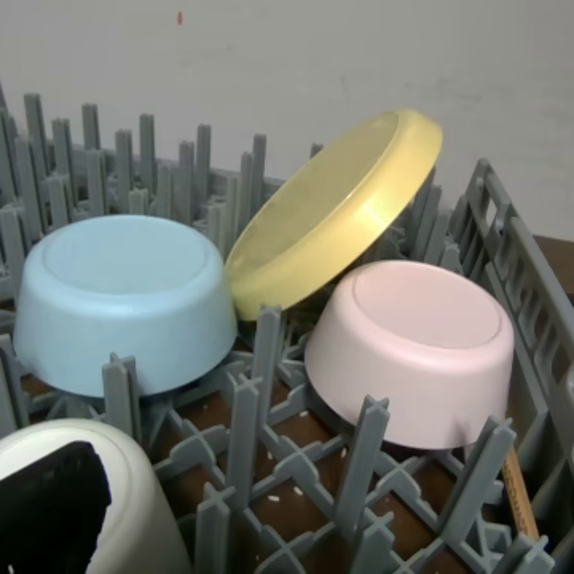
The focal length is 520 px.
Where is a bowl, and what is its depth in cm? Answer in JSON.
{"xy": [412, 337], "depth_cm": 24.9}
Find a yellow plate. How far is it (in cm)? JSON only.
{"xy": [334, 208], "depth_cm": 28.2}
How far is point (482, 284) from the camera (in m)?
0.423
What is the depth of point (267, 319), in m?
0.253
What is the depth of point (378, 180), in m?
0.269
